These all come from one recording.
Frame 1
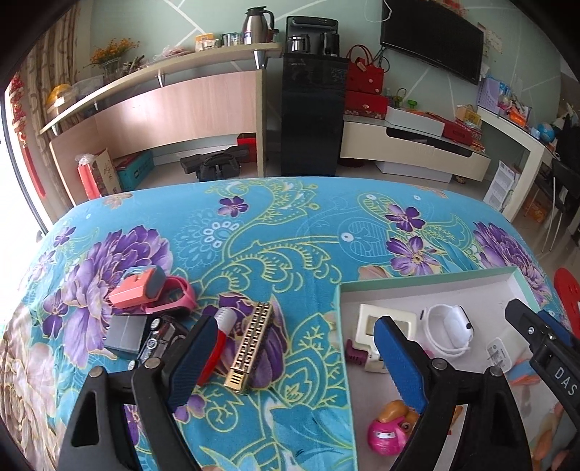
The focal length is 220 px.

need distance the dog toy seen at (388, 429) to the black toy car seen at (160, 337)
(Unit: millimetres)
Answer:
~177 millimetres.
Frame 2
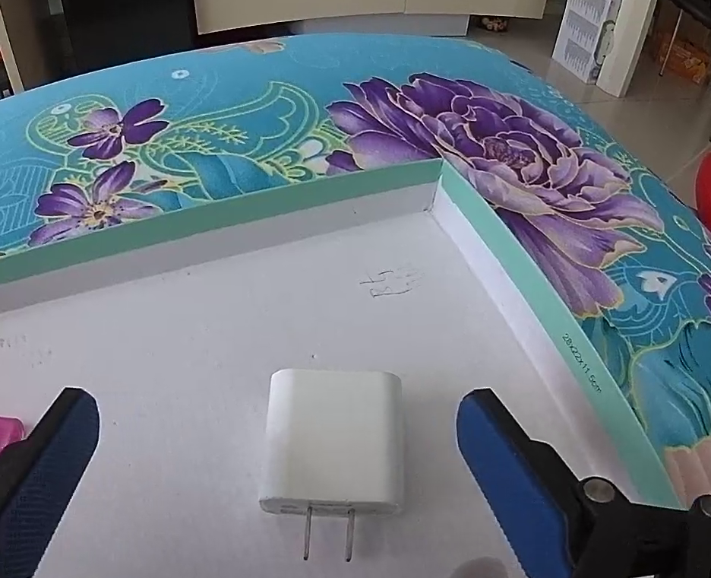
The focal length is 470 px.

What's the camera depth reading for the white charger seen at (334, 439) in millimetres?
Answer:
~130 millimetres.
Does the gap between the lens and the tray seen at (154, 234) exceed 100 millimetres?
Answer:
Yes.
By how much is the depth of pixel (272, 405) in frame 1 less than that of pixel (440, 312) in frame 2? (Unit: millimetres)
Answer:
53 millimetres.
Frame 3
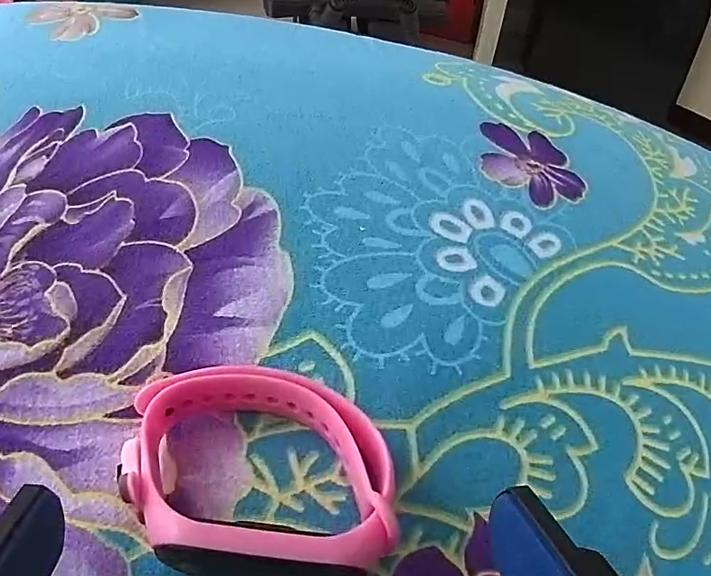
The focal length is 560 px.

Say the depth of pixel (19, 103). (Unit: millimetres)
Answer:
~213 millimetres.
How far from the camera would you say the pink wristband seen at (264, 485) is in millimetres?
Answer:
~122 millimetres.
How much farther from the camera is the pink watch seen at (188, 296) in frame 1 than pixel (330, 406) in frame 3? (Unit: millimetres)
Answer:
59 millimetres.
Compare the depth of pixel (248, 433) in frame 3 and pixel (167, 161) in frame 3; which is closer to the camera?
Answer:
Pixel (248, 433) in frame 3.
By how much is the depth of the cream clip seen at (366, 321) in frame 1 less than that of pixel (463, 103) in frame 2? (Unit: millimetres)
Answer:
139 millimetres.
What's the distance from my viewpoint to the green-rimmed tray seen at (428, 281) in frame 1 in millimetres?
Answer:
~196 millimetres.
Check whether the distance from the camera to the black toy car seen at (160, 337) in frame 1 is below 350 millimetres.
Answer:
Yes.
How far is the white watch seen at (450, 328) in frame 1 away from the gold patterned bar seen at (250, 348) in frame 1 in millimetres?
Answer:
~186 millimetres.
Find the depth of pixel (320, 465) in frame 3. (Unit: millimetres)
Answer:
~128 millimetres.
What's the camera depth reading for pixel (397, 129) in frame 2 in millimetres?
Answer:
~273 millimetres.
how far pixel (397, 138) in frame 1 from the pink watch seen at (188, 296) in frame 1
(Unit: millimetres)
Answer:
~1360 millimetres.
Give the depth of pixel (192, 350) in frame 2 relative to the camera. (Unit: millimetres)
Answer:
~172 millimetres.
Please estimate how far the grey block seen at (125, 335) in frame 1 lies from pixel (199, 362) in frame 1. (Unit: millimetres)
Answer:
~124 millimetres.
